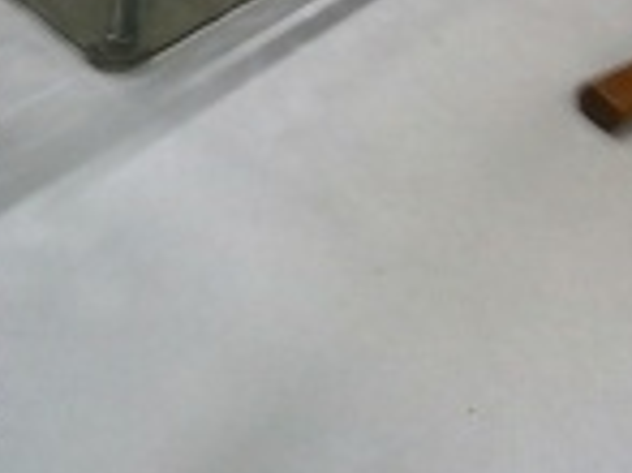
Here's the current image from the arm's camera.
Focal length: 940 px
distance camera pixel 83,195 About 22.7 cm.
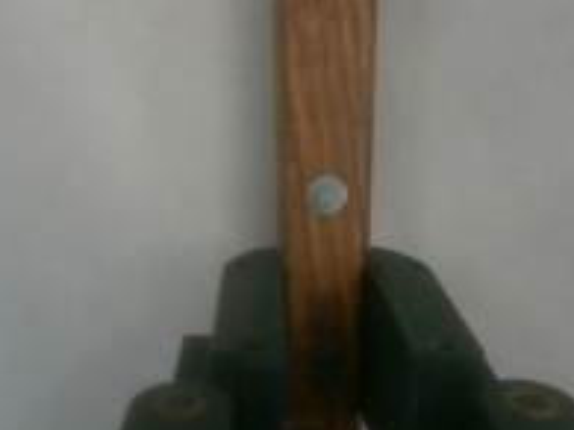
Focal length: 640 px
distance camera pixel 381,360 About 7.9 cm.
